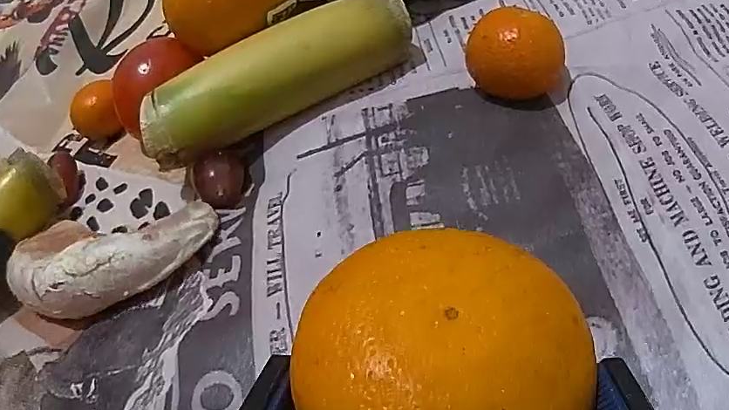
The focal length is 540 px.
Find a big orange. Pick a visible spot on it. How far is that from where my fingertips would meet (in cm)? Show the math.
Where the fingertips would meet: at (447, 384), depth ≈ 12.9 cm
Big orange: at (441, 372), depth ≈ 9.0 cm
Ahead = object depth - fingertip depth = 9.0 - 12.9 = -3.9 cm
Right of the fingertips ≈ -0.1 cm
Down from the fingertips ≈ -1.3 cm
Distance = sqrt(ahead^2 + right^2 + down^2) = sqrt((-3.9)^2 + (-0.1)^2 + (-1.3)^2) = 4.1 cm
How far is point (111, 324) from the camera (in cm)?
15.3
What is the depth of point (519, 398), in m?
0.090
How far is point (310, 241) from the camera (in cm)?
16.5
